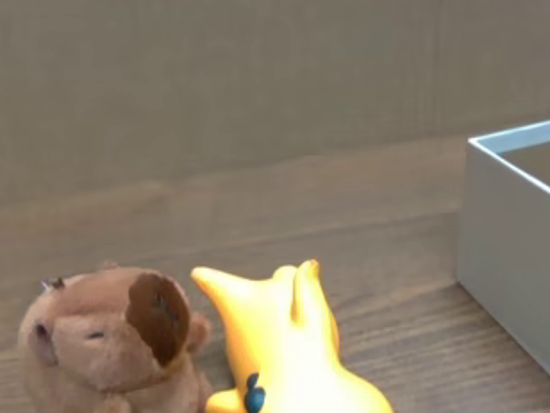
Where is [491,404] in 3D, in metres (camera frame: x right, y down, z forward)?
(0.112, 0.103, 0.304)

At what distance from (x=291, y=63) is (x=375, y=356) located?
326 mm

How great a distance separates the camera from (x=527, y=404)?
302mm

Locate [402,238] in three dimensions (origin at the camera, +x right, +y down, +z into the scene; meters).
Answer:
(0.097, 0.025, 0.456)

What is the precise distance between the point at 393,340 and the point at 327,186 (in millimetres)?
221

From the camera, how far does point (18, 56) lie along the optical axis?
535 mm

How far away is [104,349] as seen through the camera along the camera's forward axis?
235mm

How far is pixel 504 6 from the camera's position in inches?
22.82

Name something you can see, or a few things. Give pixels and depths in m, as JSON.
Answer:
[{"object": "brown plush animal", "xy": [115, 372], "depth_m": 0.237}, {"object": "yellow toy", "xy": [299, 396], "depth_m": 0.240}]

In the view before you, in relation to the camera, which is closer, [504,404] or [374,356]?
[504,404]

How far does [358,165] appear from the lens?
1.925 feet

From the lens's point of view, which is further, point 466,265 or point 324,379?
point 466,265

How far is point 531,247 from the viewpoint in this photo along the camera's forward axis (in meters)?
0.312

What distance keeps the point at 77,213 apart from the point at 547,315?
1.383 feet

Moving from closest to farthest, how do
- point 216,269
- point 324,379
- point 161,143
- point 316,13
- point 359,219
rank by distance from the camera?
1. point 324,379
2. point 216,269
3. point 359,219
4. point 316,13
5. point 161,143

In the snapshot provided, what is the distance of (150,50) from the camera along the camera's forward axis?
0.550 metres

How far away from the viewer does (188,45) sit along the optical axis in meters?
0.552

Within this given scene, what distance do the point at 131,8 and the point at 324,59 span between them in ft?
0.614
